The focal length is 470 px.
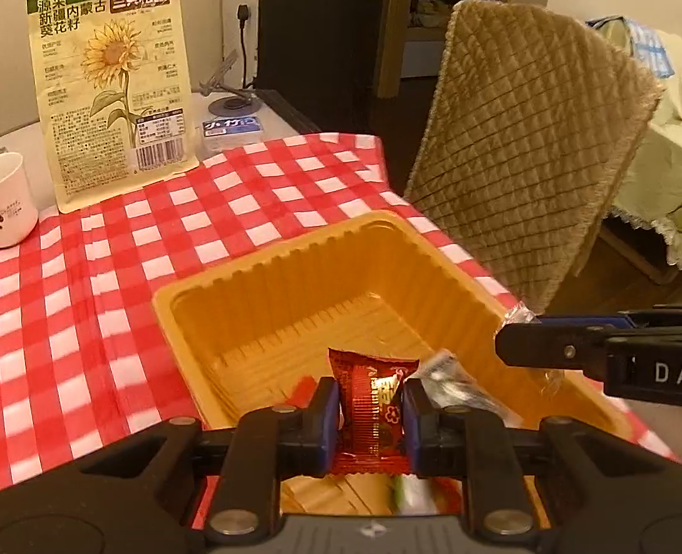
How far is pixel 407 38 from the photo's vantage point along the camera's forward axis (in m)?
2.840

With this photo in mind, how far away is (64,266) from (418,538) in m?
0.469

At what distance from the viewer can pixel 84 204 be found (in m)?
0.500

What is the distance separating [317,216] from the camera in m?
0.506

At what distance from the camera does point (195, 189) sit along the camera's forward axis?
534mm

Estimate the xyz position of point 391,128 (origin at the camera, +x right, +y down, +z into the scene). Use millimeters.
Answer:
(273, -820, 2483)

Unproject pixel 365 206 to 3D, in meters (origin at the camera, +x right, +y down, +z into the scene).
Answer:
(0.027, -0.081, 0.529)

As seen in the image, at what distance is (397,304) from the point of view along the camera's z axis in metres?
0.404

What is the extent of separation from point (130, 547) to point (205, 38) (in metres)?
1.264

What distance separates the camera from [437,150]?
0.941m

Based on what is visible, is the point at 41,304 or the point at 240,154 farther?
the point at 240,154

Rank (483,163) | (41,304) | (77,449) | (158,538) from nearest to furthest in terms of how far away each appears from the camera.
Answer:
(158,538) < (77,449) < (41,304) < (483,163)

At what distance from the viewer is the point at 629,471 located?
2.75 inches

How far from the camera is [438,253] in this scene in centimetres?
36.8

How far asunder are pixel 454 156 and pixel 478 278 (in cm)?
53.6

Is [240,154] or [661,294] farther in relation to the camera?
[661,294]

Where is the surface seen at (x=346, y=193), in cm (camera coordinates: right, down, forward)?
(0.6, -9.9, 54.8)

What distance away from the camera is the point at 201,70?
44.62 inches

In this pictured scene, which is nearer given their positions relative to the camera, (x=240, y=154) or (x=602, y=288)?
(x=240, y=154)

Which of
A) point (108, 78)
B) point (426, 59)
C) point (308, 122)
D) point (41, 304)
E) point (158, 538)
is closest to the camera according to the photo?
point (158, 538)

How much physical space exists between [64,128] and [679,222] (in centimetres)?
191.9

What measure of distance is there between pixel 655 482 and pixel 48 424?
0.373m

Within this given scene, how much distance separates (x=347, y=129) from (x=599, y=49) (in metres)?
0.640
